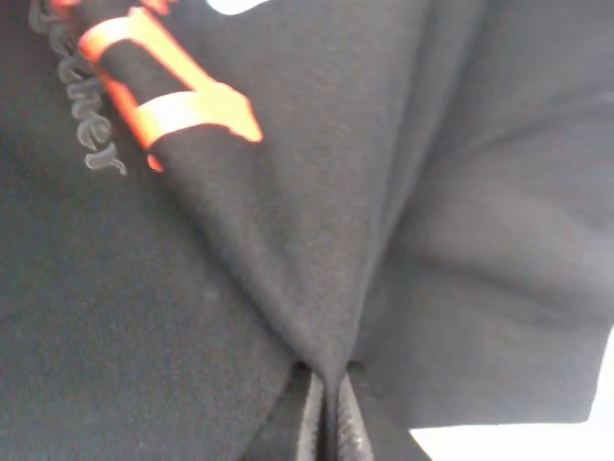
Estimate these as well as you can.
Question: Is point (463, 158) at less than 5 inches from the camera?
Answer: no

Question: Along the viewing direction, how far away is point (500, 166)? A rough figure will do.
Answer: 9 inches

Question: Depth reading at point (507, 118)? A rough figure will do.
Answer: 9 inches

